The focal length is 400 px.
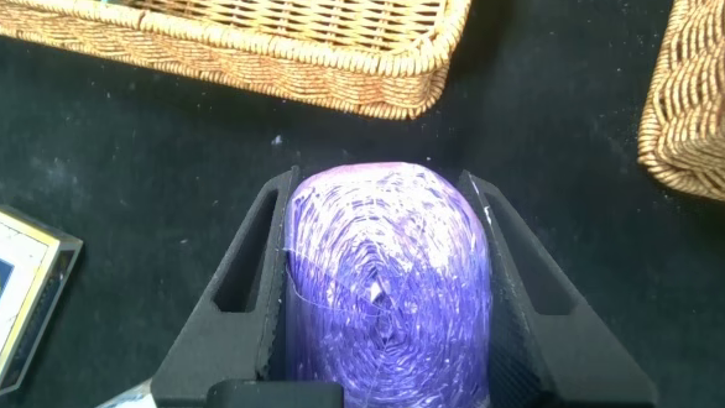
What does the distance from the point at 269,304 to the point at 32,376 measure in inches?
9.80

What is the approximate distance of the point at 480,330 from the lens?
0.092m

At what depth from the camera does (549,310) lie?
0.084m

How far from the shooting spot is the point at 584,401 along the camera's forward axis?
67 millimetres

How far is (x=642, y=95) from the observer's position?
217mm

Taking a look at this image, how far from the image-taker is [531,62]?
8.84 inches

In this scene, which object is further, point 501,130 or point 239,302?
point 501,130

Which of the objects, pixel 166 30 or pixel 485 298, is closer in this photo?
pixel 485 298

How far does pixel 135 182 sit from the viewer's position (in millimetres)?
238

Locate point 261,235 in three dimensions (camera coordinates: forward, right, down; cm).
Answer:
(9.7, -2.5, 0.8)

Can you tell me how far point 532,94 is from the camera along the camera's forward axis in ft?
0.730

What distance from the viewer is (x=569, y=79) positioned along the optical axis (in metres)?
0.222

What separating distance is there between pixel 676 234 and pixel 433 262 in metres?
0.186

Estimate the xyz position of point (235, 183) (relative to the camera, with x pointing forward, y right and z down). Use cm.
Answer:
(23.2, -7.4, -1.2)

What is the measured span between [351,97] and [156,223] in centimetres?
13.7

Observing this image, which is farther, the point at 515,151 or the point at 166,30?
the point at 515,151

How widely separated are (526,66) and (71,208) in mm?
283
